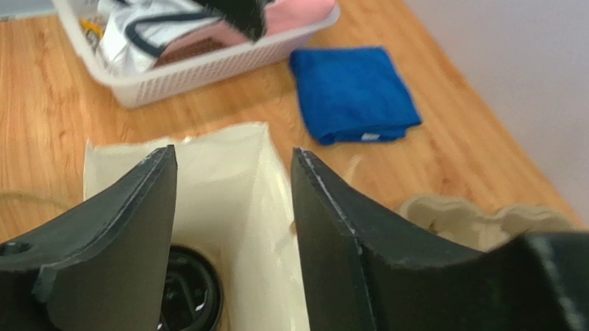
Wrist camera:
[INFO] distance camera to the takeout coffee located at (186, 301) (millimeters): 408
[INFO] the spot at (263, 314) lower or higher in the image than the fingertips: lower
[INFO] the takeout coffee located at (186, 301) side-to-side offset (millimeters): left: 42
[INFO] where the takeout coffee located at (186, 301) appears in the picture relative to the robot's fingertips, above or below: below
